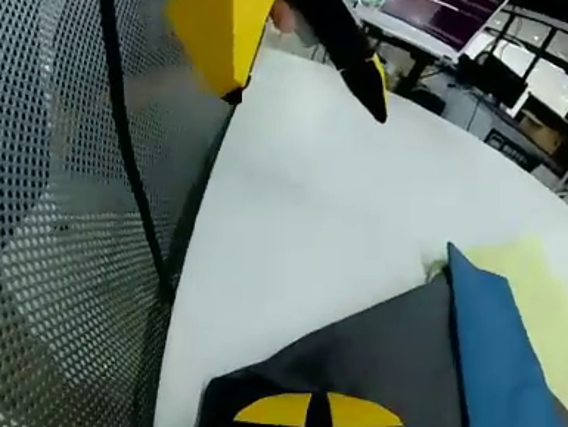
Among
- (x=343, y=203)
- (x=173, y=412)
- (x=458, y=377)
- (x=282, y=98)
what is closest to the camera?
(x=173, y=412)

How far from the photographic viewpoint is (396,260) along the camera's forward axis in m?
0.191

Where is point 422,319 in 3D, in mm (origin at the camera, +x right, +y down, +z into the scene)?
(78, 59, 156)

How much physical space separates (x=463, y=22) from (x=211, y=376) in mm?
818

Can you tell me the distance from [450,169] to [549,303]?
201 mm

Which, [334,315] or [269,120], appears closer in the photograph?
[334,315]

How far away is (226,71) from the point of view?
82 mm

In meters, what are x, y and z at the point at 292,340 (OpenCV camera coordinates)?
(0.004, 0.058, 0.134)

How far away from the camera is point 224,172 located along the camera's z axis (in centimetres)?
21.4

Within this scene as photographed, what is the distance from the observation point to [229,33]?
7.8 centimetres

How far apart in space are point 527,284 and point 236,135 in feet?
0.968

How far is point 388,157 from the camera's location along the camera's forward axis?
30.6cm

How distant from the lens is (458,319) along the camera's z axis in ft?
0.524

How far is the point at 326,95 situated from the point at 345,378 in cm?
36.9

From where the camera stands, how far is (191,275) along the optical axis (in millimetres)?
146

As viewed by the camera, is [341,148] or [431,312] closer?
[431,312]

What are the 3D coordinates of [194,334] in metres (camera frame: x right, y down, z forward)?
(-0.040, 0.051, 0.123)

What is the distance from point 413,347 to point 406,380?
0.80 inches

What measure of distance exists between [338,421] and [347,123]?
1.044 ft

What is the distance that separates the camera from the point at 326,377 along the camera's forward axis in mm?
120

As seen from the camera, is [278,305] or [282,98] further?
[282,98]

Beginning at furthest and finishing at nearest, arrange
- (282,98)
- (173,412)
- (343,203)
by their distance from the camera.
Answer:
(282,98), (343,203), (173,412)

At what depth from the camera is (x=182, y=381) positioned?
0.350 feet
